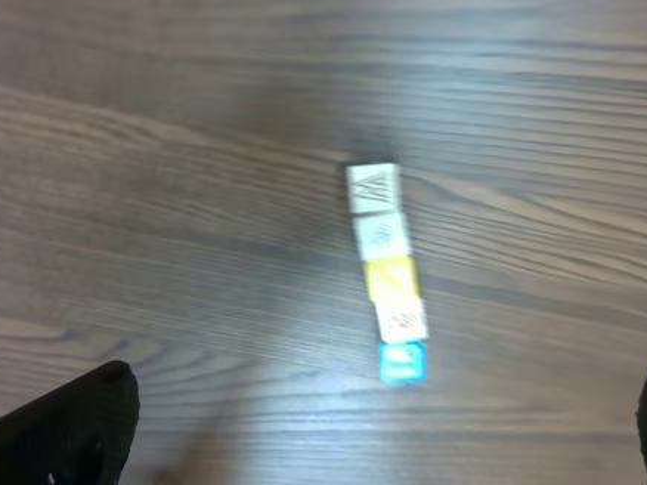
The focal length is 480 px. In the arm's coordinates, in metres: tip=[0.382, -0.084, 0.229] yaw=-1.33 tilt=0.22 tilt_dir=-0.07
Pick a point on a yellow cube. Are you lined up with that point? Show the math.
Yellow cube: pixel (390, 272)
Spot straight below the gripper: (357, 190)
Gap right in the picture ≈ 0.022 m
Gap up in the picture ≈ -0.054 m
Picture right, in the arm's axes = (cos(yaw), sin(yaw)) = (cos(-1.33), sin(-1.33)) = (0.238, -0.971)
Picture up, in the arm's axes = (-sin(yaw), cos(yaw)) = (0.971, 0.238)
Move = gap right × picture right + gap up × picture up = 0.022 × (0.238, -0.971) + (-0.054) × (0.971, 0.238) = (-0.047, -0.034) m
Goal = tip + move = (0.382, -0.084) + (-0.047, -0.034) = (0.335, -0.118) m
Length of the move = √((-0.047)² + (-0.034)²) = 0.058 m
Lined up (within 0.02 m)? 0.058 ≥ 0.02, so no
